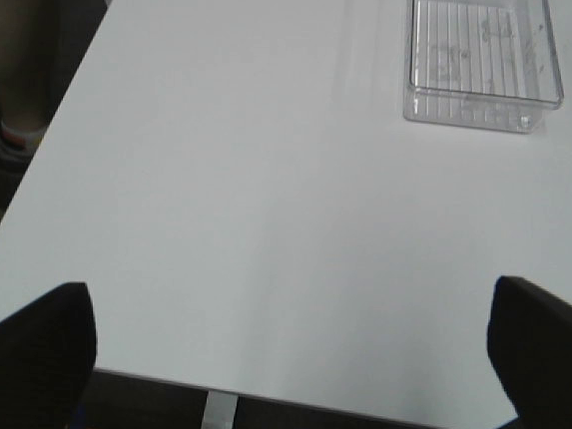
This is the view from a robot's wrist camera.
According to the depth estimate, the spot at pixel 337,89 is 0.486 m from the camera.
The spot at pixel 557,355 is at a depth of 0.096 m.
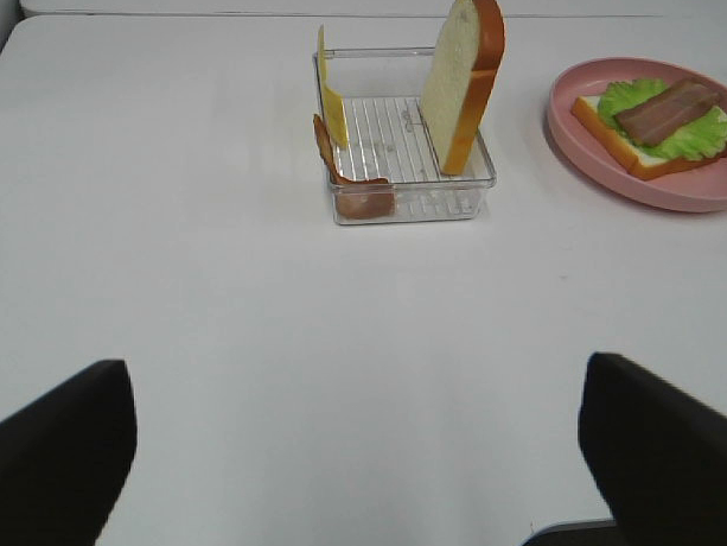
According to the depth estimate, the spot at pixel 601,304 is 0.450 m from the camera.
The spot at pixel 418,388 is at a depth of 0.395 m.
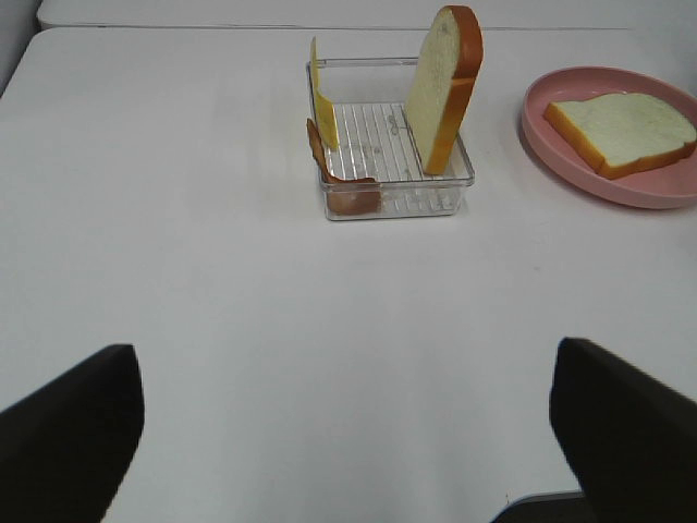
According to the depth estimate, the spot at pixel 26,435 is 0.080 m from the camera.
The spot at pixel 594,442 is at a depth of 0.104 m.
